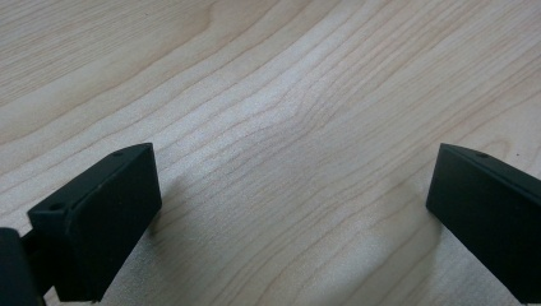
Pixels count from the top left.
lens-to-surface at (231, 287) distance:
0.117 m
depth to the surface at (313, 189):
0.132 m
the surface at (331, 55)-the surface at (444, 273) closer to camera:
The surface at (444, 273)
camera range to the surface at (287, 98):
0.150 m
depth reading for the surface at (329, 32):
0.168 m
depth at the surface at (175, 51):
0.159 m
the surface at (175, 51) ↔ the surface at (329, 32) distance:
0.093 m
